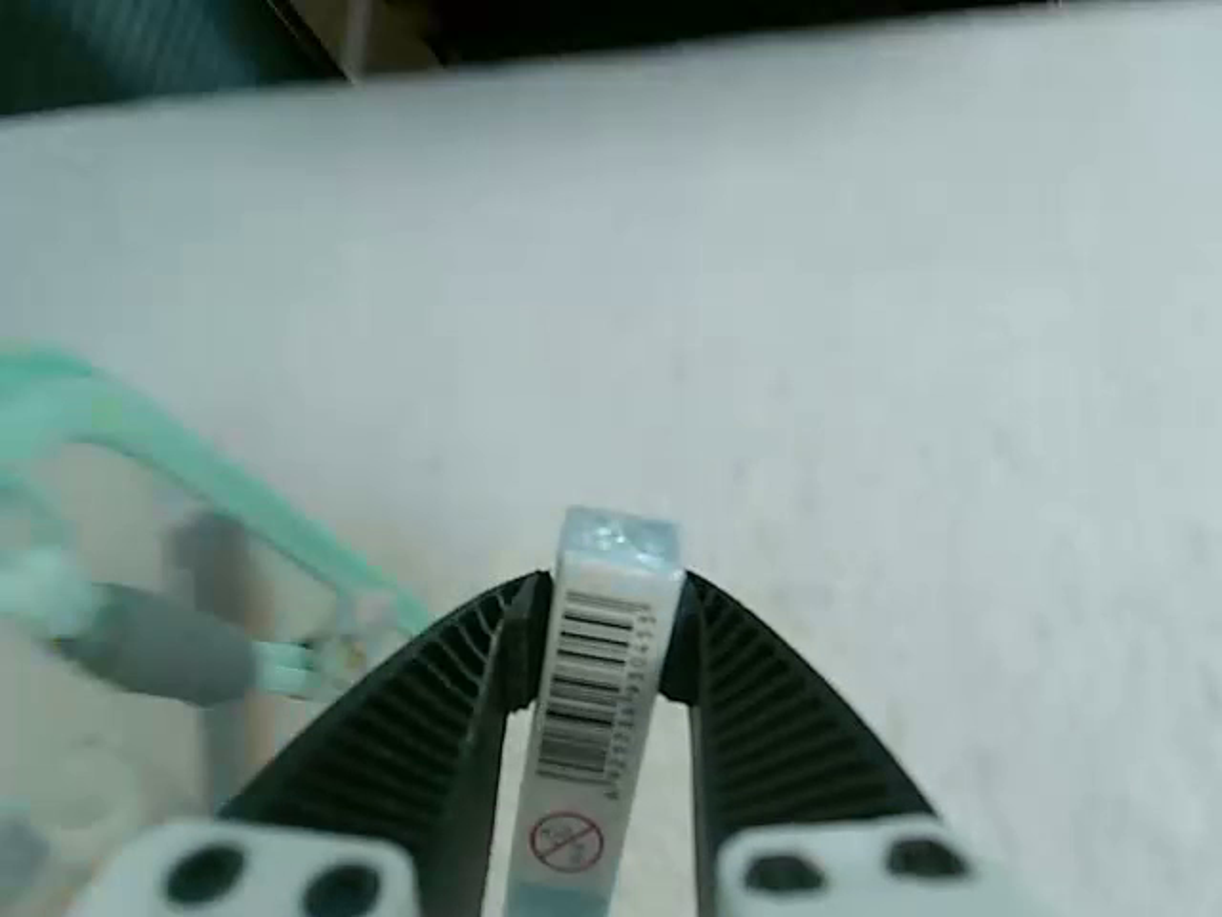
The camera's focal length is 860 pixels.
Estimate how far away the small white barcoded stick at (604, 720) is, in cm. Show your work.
Actual size ≈ 1.7 cm
Edge pixels: (537, 710), (649, 728)
Apparent size = √((649 − 537)² + (728 − 710)²) = 113 px
Depth = focal length × actual size ÷ apparent size = 860 × 1.7 ÷ 113 = 12.9 cm
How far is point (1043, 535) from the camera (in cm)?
32.7
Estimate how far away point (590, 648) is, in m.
0.128
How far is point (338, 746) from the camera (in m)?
0.093
